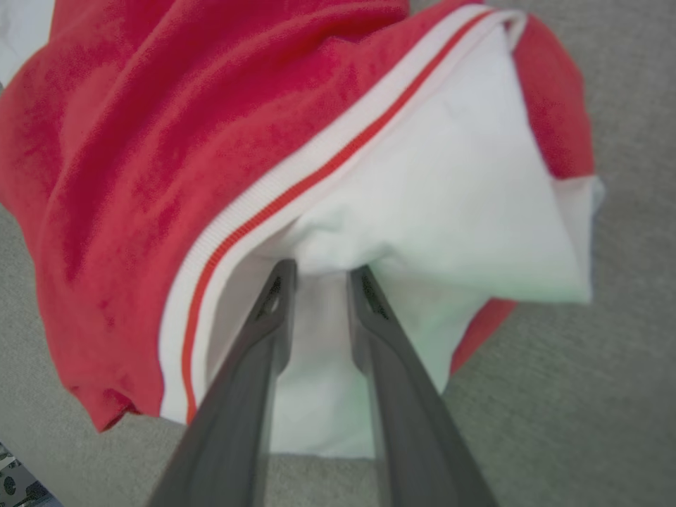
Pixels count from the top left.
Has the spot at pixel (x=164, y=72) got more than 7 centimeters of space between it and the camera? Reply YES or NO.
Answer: YES
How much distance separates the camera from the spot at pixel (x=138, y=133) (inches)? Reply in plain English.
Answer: In camera coordinates, the spot at pixel (x=138, y=133) has a depth of 4.4 inches.
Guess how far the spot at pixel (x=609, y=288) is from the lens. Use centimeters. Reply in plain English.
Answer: The camera sees the spot at pixel (x=609, y=288) at a depth of 10.9 centimeters.
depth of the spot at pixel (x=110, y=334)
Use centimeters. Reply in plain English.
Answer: Seen from the camera, the spot at pixel (x=110, y=334) lies at a depth of 11.2 centimeters.
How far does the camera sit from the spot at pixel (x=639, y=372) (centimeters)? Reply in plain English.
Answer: The camera sees the spot at pixel (x=639, y=372) at a depth of 10.6 centimeters.
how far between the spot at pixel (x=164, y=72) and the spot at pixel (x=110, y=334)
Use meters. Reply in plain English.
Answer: The distance from the spot at pixel (x=164, y=72) to the spot at pixel (x=110, y=334) is 0.091 meters.
